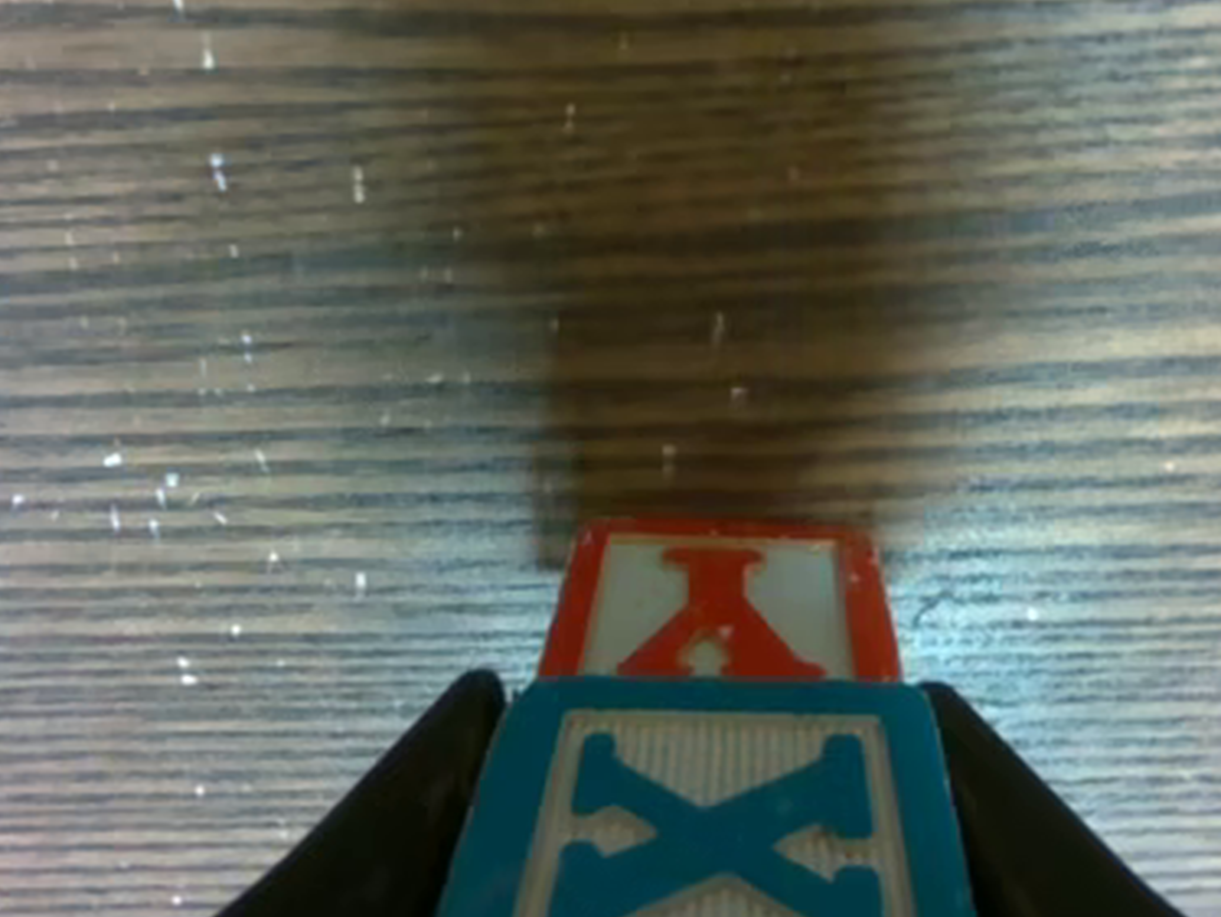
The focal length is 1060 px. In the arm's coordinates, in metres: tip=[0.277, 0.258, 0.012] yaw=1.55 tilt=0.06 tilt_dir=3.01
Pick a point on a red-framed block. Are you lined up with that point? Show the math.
Red-framed block: pixel (736, 598)
Where the gripper would land: (730, 606)
Gap right in the image ≈ 0.001 m
Gap up in the image ≈ 0.011 m
Image right, in the arm's axes = (cos(yaw), sin(yaw)) = (cos(1.55), sin(1.55)) = (0.021, 1.000)
Image up, in the arm's axes = (-sin(yaw), cos(yaw)) = (-1.000, 0.021)
Move = gap right · image right + gap up · image up = 0.001 · (0.021, 1.000) + 0.011 · (-1.000, 0.021) = (-0.011, 0.001) m
Target = tip + move = (0.277, 0.258) + (-0.011, 0.001) = (0.266, 0.259) m
Distance to move = √((-0.011)² + 0.001²) = 0.011 m
Lined up (within 0.02 m)? 0.011 < 0.02, so yes
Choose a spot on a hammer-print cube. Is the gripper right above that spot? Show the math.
Hammer-print cube: pixel (693, 804)
Where the gripper would land: (730, 606)
Gap right in the image ≈ -0.002 m
Gap up in the image ≈ 0.015 m, after correcting for the viewing angle (in raw pixels, the point is below the landing spot)
Image right, in the arm's axes = (cos(yaw), sin(yaw)) = (cos(1.55), sin(1.55)) = (0.021, 1.000)
Image up, in the arm's axes = (-sin(yaw), cos(yaw)) = (-1.000, 0.021)
Move = gap right · image right + gap up · image up = -0.002 · (0.021, 1.000) + 0.015 · (-1.000, 0.021) = (-0.015, -0.002) m
Target = tip + move = (0.277, 0.258) + (-0.015, -0.002) = (0.262, 0.256) m
Distance to move = √((-0.015)² + (-0.002)²) = 0.015 m
Lined up (within 0.02 m)? 0.015 < 0.02, so yes
